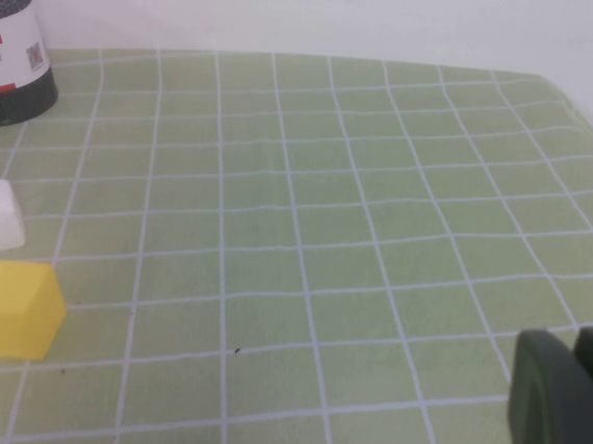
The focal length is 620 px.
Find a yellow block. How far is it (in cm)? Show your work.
Location: (33, 309)
Edges: (33, 263), (33, 359)
Apparent size = 359 - 263 = 96 px
Real size: about 4.8 cm
Depth = focal length * real size / apparent size = 620 * 4.8 / 96 = 31.0 cm
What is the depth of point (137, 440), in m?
0.29
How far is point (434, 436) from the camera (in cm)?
30.4
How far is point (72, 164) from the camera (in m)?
0.44
